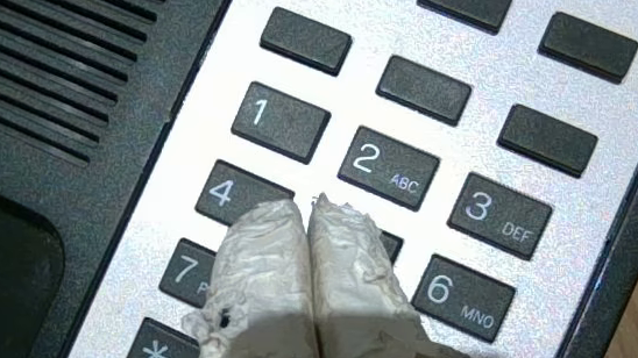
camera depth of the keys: 5 inches
